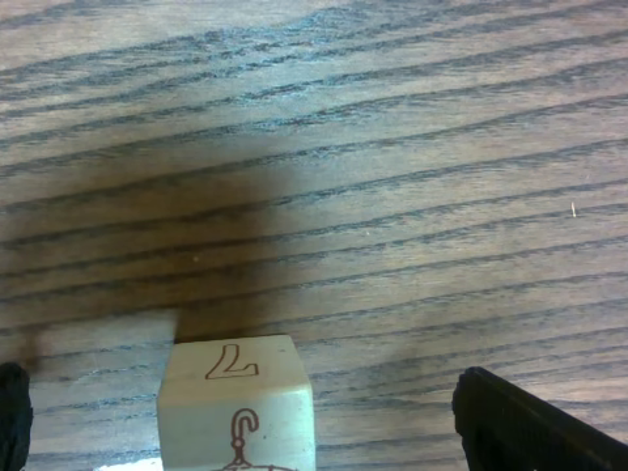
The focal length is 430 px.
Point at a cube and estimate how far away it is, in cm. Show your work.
Position in the image: (234, 398)
Endpoints: (158, 402), (312, 402)
Span in the image = 312 - 158 = 154 px
Real span ≈ 2.9 cm
Distance = focal length × real span / span in the image = 430 × 2.9 / 154 = 8.1 cm
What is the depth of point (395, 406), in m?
0.12
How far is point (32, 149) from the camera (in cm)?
10.0
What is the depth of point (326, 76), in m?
0.10
